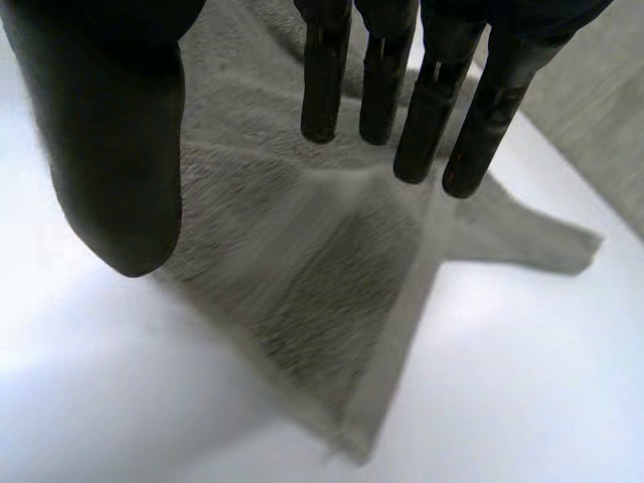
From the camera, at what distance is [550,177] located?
0.52 meters

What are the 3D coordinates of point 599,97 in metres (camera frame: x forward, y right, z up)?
(0.551, 0.394, 0.198)

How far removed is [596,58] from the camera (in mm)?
548

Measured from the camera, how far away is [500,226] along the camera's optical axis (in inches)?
15.14

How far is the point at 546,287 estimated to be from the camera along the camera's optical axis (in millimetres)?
366

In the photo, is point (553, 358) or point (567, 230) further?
point (567, 230)

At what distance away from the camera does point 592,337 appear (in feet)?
1.14

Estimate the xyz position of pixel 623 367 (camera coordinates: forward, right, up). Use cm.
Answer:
(34.1, 26.5, -11.3)

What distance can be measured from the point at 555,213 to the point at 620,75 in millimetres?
240

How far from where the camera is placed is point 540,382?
29.0 centimetres

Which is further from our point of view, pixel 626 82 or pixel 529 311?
pixel 626 82

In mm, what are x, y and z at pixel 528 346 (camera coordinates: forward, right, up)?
(309, 165, -85)

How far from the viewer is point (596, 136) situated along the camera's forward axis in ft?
1.83

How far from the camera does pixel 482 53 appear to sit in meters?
0.67

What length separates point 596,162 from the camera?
22.10 inches

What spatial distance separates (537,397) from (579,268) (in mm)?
190

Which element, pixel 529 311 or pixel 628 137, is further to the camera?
pixel 628 137

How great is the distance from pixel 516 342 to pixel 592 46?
48.5 centimetres

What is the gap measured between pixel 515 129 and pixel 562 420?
0.43 meters

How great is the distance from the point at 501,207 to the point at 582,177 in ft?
0.87

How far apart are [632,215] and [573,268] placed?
0.731 ft
